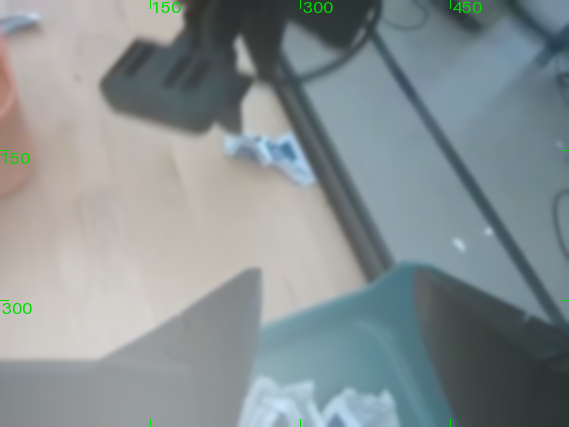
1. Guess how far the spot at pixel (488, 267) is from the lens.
1381 millimeters
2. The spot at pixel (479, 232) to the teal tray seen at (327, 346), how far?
1401 millimeters
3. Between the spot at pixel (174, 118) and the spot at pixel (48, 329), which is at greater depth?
the spot at pixel (48, 329)
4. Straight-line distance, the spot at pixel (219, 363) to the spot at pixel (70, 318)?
211 millimeters
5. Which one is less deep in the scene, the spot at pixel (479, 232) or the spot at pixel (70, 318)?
the spot at pixel (70, 318)
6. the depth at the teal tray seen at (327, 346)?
264 millimeters
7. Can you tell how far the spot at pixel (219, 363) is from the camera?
68 millimeters
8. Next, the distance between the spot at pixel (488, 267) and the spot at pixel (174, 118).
1474 millimeters
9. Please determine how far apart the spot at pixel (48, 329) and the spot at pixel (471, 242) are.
1463 millimeters
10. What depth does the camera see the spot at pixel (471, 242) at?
1420 millimeters
